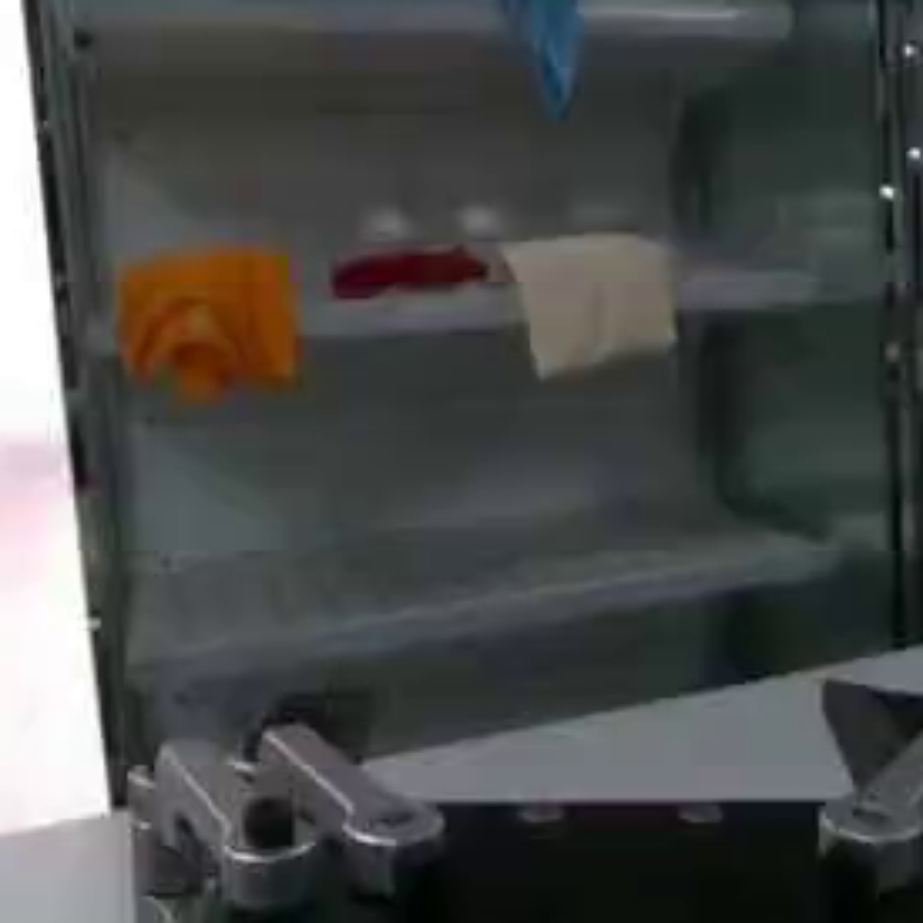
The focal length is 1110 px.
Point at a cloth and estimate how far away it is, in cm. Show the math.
Location: (592, 280)
Edge pixels: (583, 236), (608, 361)
Apparent size = √((608 - 583)² + (361 - 236)²) = 127 px
Actual size ≈ 15.2 cm
Distance from the camera = focal length × actual size / apparent size = 1110 × 15.2 / 127 = 132.9 cm
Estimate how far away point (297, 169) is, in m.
1.583
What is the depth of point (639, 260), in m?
1.351
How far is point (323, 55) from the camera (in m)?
1.325
